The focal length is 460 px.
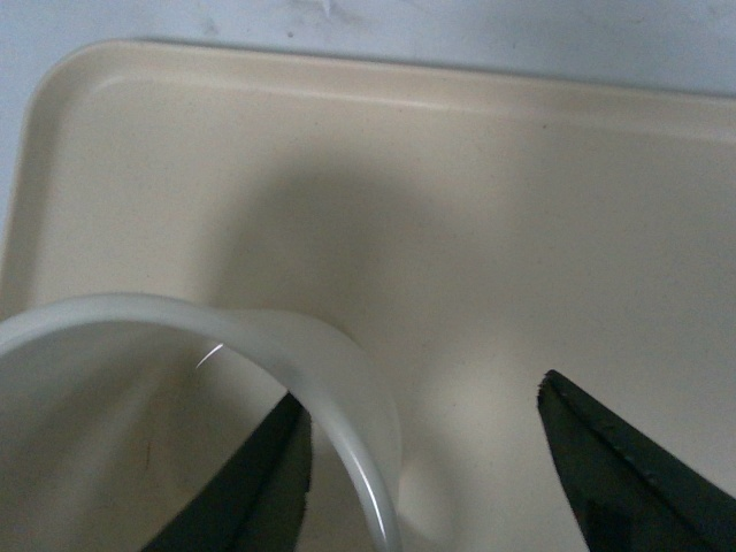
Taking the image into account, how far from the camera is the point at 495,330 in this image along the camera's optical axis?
0.155m

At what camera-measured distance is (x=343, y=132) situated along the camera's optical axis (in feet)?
0.540

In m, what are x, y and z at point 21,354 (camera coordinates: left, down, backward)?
(0.066, 0.014, -0.086)

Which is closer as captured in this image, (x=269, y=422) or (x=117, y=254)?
(x=269, y=422)

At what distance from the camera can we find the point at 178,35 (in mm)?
174

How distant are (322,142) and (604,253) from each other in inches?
4.14

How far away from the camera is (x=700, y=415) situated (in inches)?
5.88

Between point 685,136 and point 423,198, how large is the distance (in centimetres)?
9.1

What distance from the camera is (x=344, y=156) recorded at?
0.164 m

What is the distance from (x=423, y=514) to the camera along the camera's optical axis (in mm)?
154

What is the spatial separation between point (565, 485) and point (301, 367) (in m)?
0.060

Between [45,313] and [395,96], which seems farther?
[395,96]

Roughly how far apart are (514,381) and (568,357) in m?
0.020

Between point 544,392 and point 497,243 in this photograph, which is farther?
point 497,243

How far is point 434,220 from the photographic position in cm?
16.0

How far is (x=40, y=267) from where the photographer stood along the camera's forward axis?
0.562 feet

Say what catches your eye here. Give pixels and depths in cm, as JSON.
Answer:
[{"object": "plate", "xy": [460, 183], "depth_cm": 15.9}, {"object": "mug", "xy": [174, 380], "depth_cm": 15.9}]

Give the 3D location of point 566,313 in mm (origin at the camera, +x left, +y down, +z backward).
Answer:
(-67, 11, -154)
